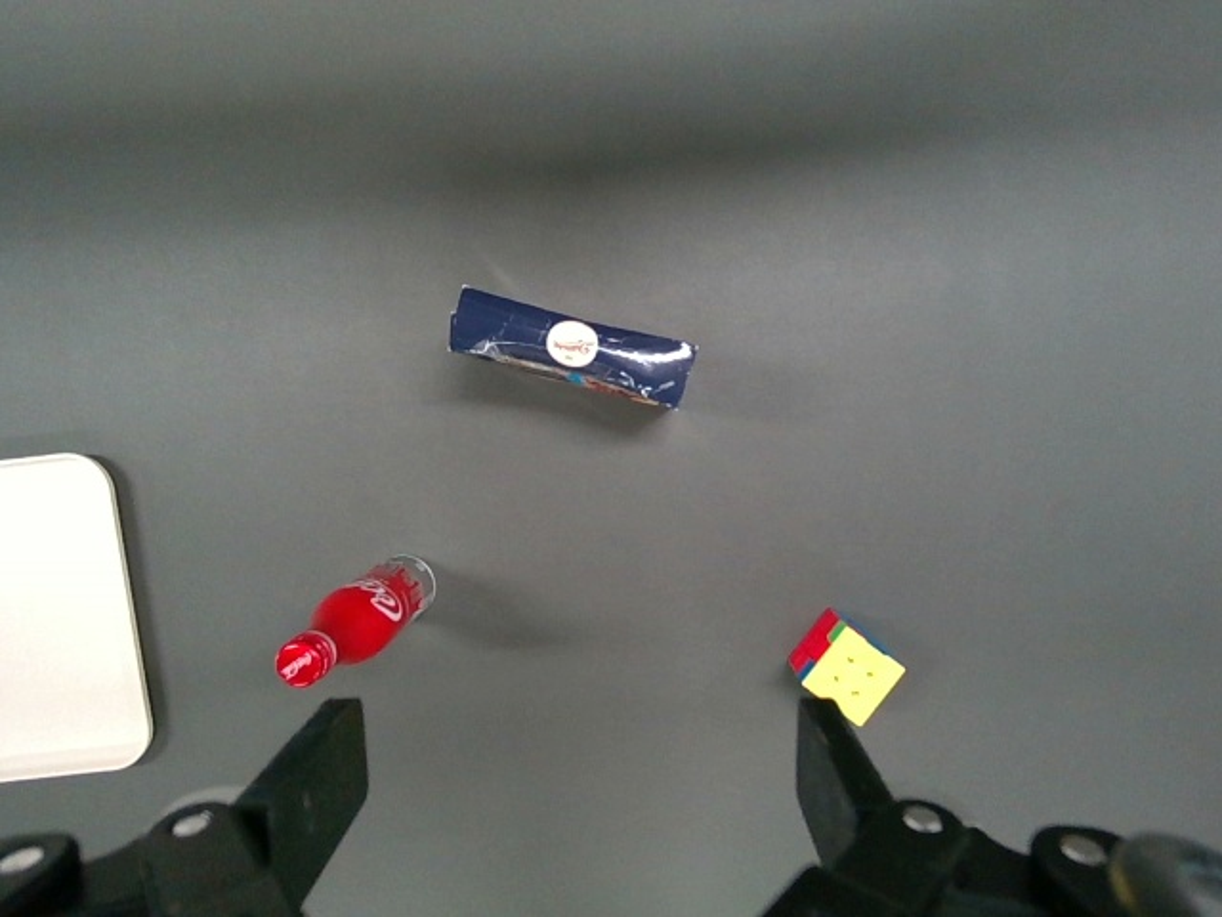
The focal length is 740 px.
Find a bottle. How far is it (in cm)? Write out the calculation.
Location: (358, 619)
Edge pixels: (334, 593), (375, 653)
Apparent size = √((375 - 334)² + (653 - 593)²) = 73 px
True size ≈ 4.8 cm
Depth = focal length × true size / apparent size = 740 × 4.8 / 73 = 48.7 cm
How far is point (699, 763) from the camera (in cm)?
61.1
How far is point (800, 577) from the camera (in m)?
0.60
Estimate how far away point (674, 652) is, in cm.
60.4
